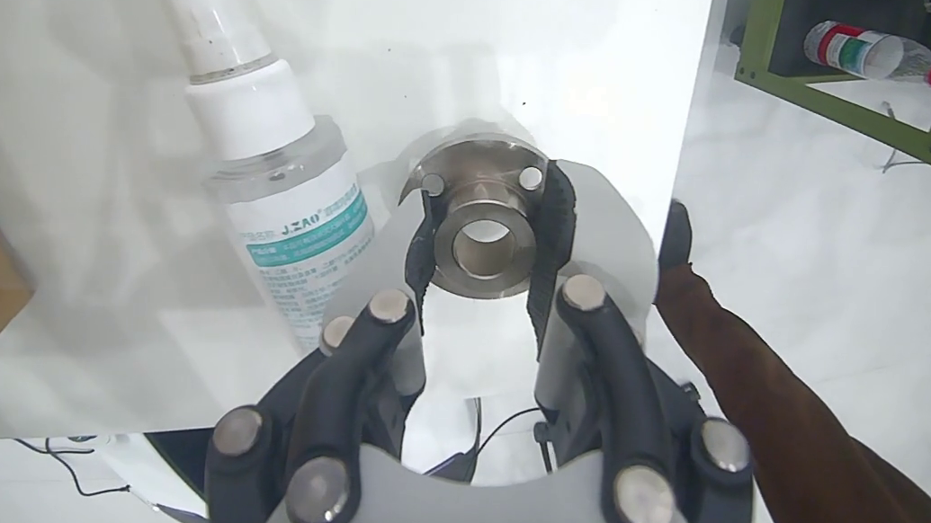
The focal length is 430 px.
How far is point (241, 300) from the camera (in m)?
0.166
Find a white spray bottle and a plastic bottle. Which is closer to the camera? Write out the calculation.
White spray bottle: pixel (279, 163), depth ≈ 10.8 cm
Plastic bottle: pixel (865, 52), depth ≈ 57.3 cm
Depths: 10.8 < 57.3
Answer: white spray bottle
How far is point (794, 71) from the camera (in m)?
0.677
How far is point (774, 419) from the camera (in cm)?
58.1
